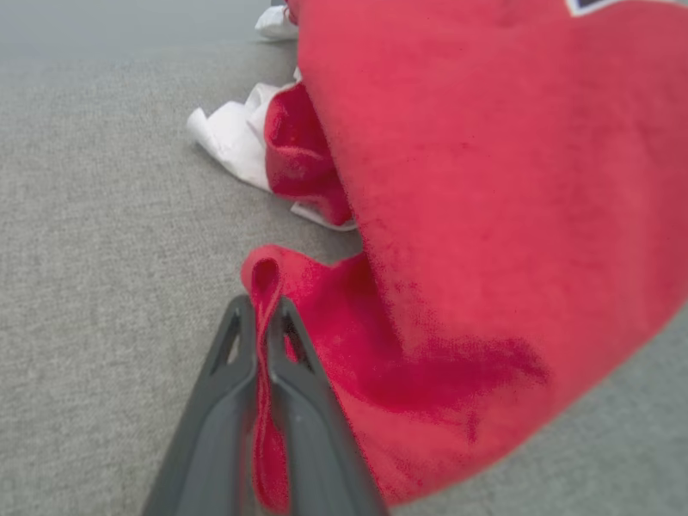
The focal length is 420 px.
What distance separates the point at <74, 375> from the camera in metres?
Answer:
0.098 meters from the camera.
Tell me how far into the scene the point at <121, 151> sits, measured from the camera. I need it in metres.
Answer:
Roughly 0.161 meters.
What depth would a depth sensor at the camera report for the point at <58, 21> in metres?
Answer:
Around 0.430 meters.
Range to the point at <201, 33> in metres?
Answer:
Maybe 0.515 meters.
What depth does the camera see the point at <488, 495> at in metres?
Answer:
Maybe 0.104 meters.
In this picture, how far from the camera is the point at <146, 381> in metres?
Answer:
It's 0.101 meters away.
I want to know how far the point at <218, 144> is from the camera. I need it in metres.
Answer:
0.156 meters, roughly.
How far would I have to move to get from the point at <201, 33> to the point at <218, 144> in a straight line in metres?
Answer:
That's roughly 0.451 meters.
